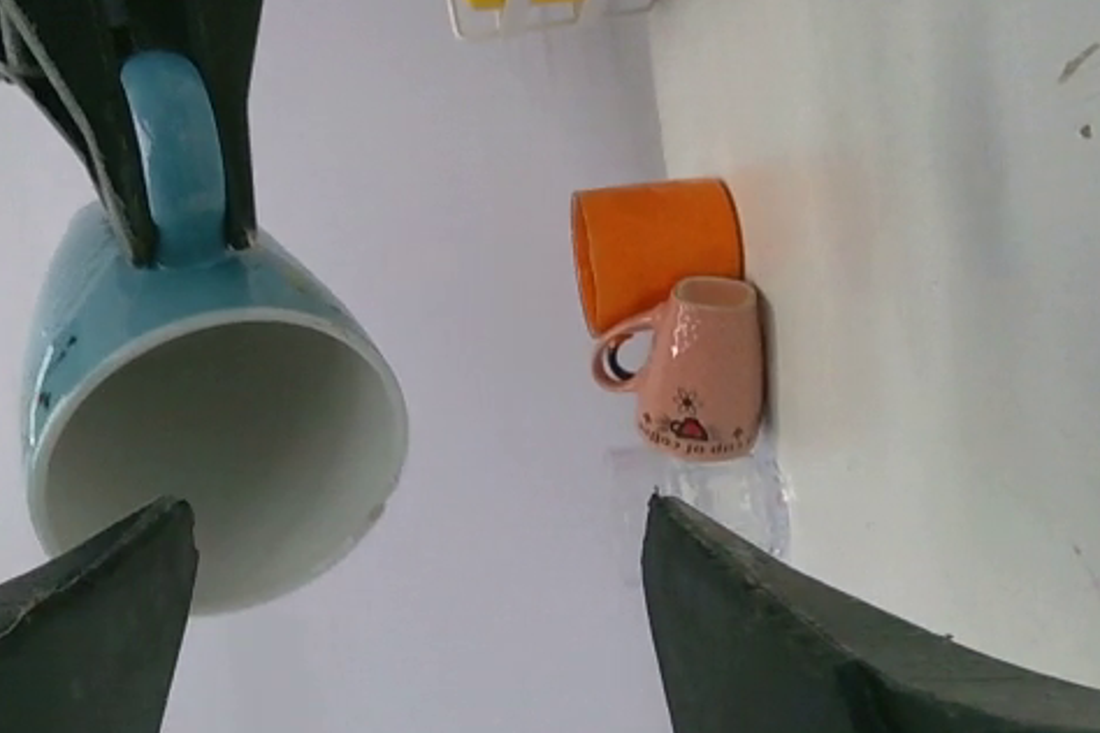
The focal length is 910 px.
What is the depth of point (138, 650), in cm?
11.9
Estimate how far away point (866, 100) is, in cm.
32.9
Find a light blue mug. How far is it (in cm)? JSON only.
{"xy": [205, 379], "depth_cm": 22.1}
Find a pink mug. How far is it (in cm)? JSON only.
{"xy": [702, 381], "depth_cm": 48.4}
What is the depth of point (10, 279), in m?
0.743
